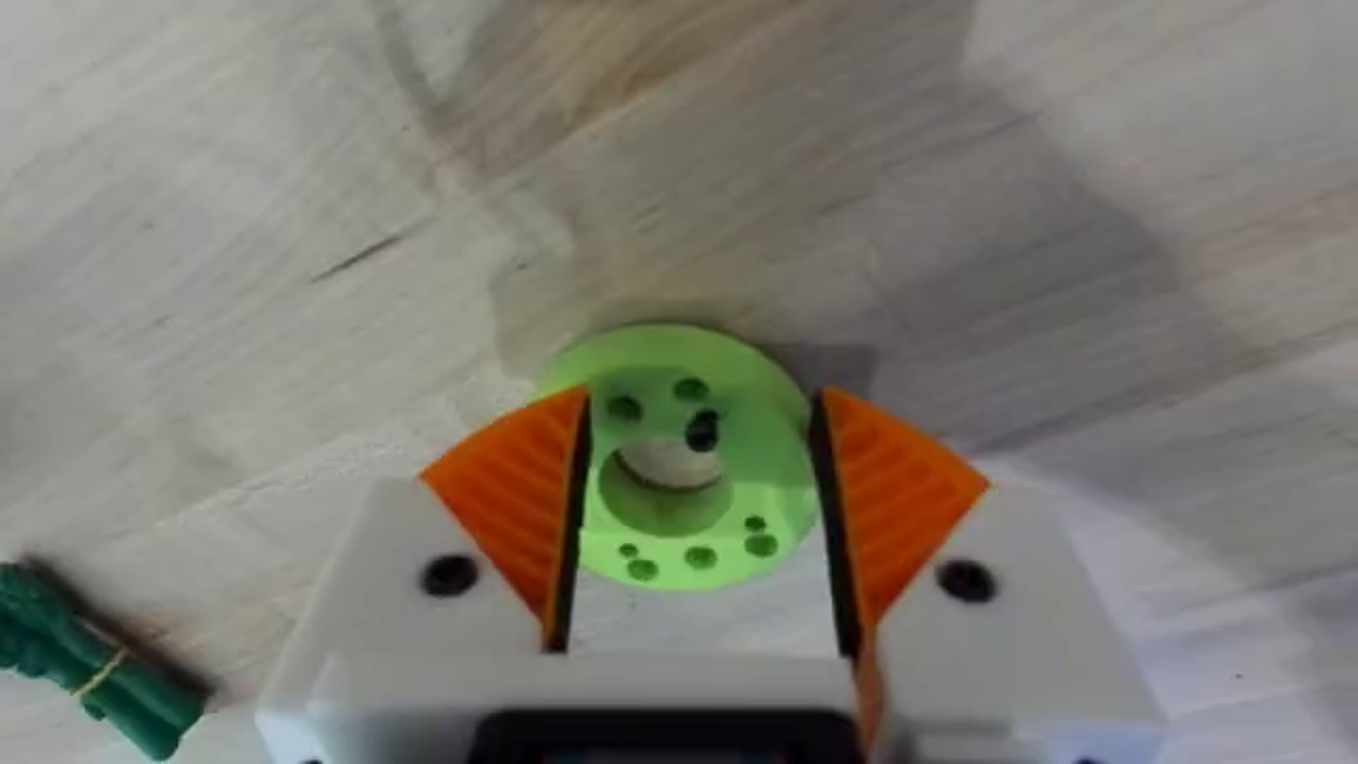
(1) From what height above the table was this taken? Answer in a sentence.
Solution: The camera is at 7.2in.
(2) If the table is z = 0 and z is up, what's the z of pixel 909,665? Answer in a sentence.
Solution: It's 5.1in up.
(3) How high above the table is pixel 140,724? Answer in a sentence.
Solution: It's 0.9in up.
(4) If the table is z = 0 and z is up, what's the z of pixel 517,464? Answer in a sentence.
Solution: Its height is 3.7in.
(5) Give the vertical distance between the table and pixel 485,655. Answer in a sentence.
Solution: It's 5.2in up.
